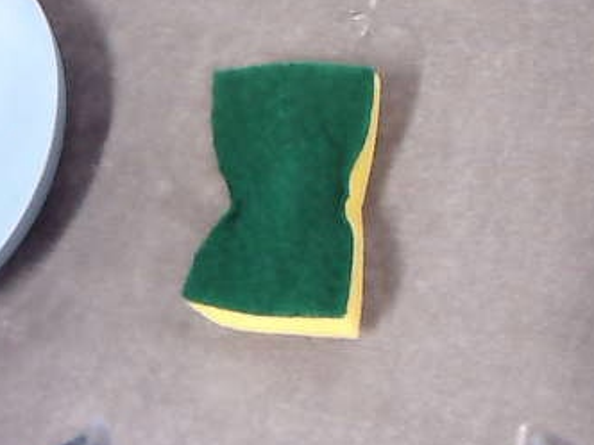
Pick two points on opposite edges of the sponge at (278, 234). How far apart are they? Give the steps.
True span: about 10.4 cm
Endpoints: (269, 332), (294, 63)
Span in pixels = sqrt((294 - 269)^2 + (332 - 63)^2) = 270 px
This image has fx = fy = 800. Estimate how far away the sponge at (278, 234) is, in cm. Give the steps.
Depth = focal length * true span / span in pixels = 800 * 10.4 / 270 = 30.8 cm
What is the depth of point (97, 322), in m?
0.356
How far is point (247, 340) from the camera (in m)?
0.332
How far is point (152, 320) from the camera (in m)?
0.348
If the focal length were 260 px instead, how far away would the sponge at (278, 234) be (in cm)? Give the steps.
Depth = focal length * true span / span in pixels = 260 * 10.4 / 270 = 10.0 cm
